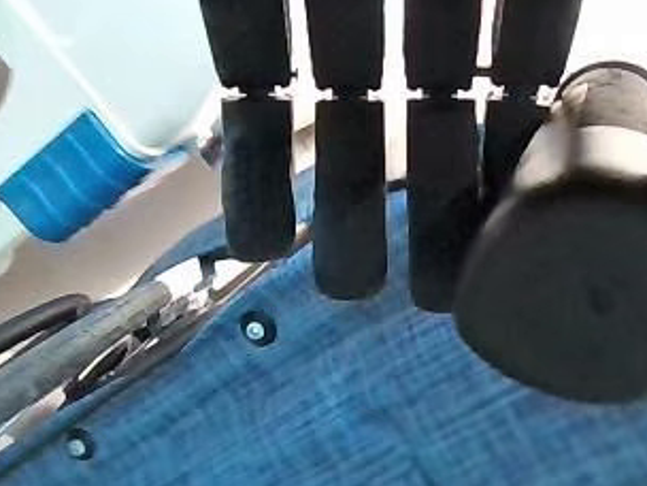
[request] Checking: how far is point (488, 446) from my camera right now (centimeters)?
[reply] The camera is 16.7 cm from point (488, 446).
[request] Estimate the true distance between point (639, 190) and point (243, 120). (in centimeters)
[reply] It's about 6.5 cm.
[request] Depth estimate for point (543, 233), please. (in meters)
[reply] Approximately 0.071 m.
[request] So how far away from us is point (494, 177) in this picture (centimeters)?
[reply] About 10.5 cm.
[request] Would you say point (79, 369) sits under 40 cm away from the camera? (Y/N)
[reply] Y
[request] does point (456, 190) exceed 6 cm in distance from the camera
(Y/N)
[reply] Y
